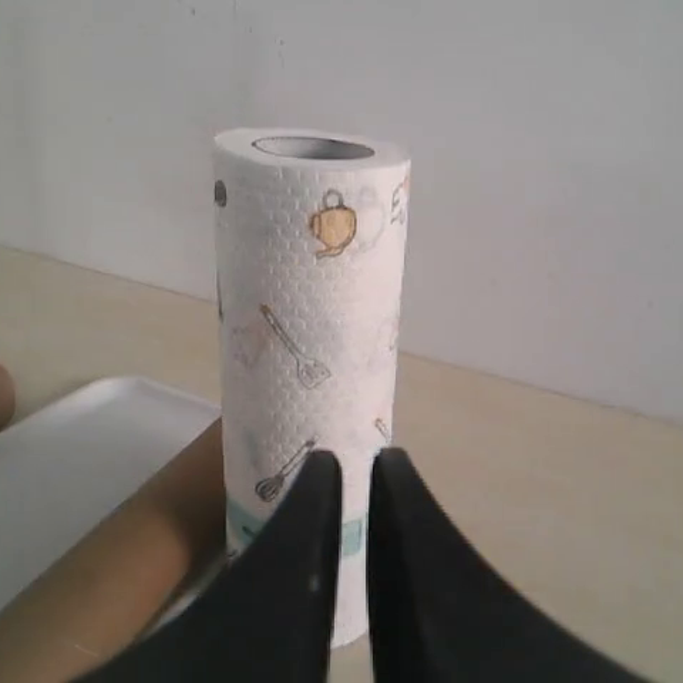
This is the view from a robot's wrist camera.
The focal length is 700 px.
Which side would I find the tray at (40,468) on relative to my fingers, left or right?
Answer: Left.
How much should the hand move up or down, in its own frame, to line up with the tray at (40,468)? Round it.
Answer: 18 cm down.
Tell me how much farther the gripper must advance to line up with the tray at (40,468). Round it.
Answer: 29 cm.
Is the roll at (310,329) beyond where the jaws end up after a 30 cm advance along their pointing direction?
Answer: No.
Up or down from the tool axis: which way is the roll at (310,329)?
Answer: Down.
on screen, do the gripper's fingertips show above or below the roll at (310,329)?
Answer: Below.
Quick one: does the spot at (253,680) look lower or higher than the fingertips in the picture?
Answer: Lower.
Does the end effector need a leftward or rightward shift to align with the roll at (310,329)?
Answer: Left.
